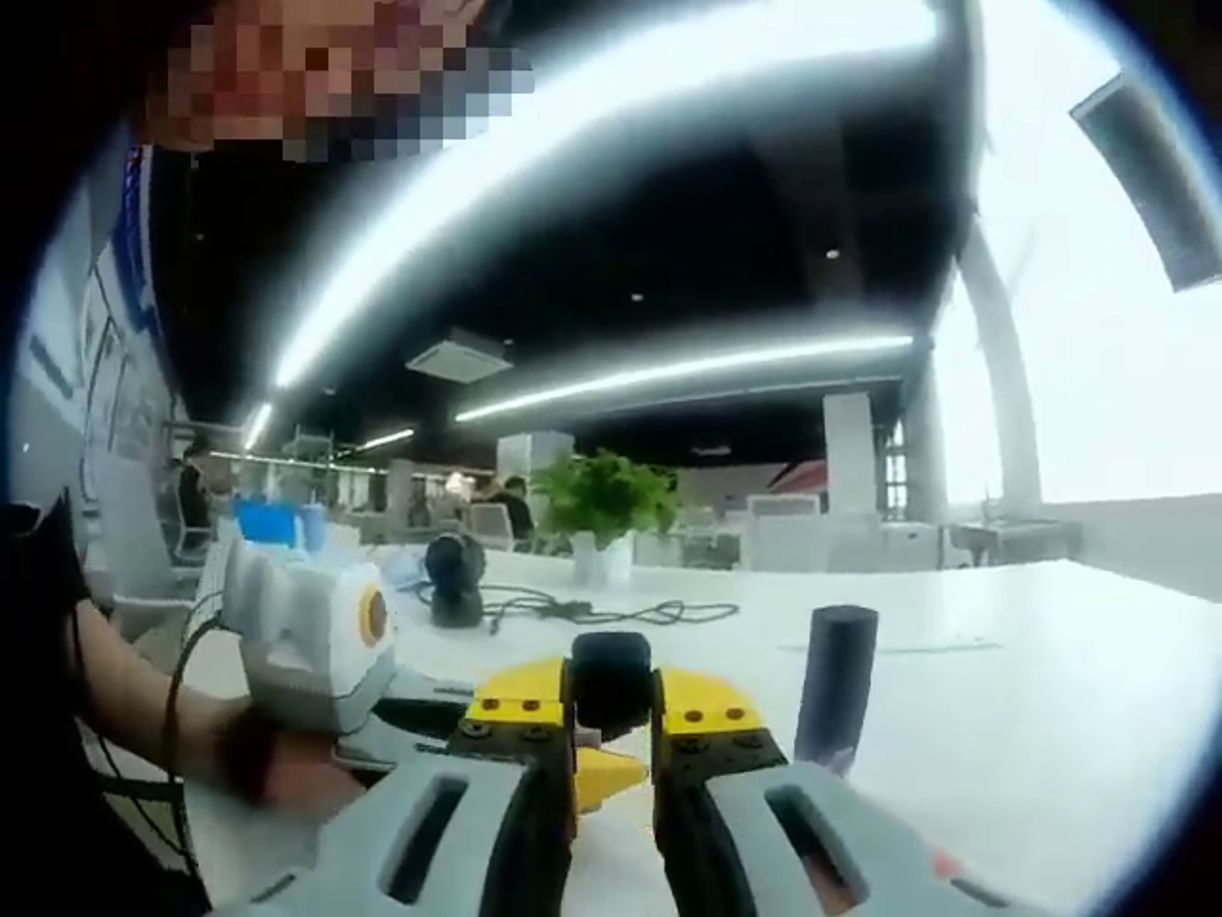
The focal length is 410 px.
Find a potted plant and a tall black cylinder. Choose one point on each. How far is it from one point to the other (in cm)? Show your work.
Potted plant: at (608, 497), depth: about 85.7 cm
Tall black cylinder: at (837, 654), depth: about 16.2 cm
Offset across the image: about 14.5 cm
Depth offset = 85.7 - 16.2 = 69.5 cm
Distance = sqrt(offset across the image^2 + depth offset^2) = sqrt(14.5^2 + 69.5^2) = 71.0 cm
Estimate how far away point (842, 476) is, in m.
4.59
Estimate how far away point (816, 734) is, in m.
0.16
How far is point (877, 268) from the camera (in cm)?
233.9
